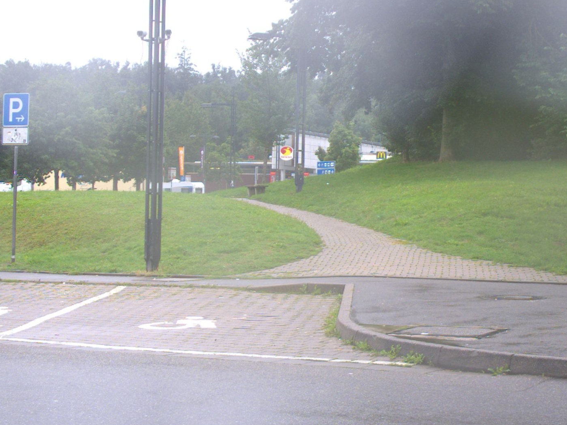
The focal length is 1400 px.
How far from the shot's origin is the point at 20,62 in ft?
82.6

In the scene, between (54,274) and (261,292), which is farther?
(54,274)

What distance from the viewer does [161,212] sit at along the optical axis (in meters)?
28.6

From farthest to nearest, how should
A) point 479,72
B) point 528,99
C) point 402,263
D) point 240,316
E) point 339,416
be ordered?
1. point 528,99
2. point 479,72
3. point 402,263
4. point 240,316
5. point 339,416

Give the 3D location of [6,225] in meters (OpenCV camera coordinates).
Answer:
(-5.83, 0.28, 29.36)

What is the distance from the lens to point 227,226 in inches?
1063

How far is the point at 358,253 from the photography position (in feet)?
80.8

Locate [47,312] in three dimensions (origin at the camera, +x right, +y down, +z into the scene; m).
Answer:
(-2.96, 1.25, 17.53)

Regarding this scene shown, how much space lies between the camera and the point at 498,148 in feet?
167

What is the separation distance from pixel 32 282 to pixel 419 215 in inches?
466

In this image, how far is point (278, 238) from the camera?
2595 cm

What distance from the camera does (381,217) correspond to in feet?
111

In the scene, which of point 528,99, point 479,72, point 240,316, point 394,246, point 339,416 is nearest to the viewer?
point 339,416

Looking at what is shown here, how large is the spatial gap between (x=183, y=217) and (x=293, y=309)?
1092 centimetres

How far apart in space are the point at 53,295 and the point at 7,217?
1054cm

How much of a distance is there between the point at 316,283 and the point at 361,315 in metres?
4.33

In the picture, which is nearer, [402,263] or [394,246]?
[402,263]

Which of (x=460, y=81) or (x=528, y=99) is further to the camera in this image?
(x=528, y=99)

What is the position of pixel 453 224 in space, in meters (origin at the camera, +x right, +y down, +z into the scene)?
(3.48, 0.25, 28.69)

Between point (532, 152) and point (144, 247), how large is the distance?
25.9 m

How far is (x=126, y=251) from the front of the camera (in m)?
26.0

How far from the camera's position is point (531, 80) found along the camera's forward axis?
42662mm

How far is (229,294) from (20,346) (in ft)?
18.8
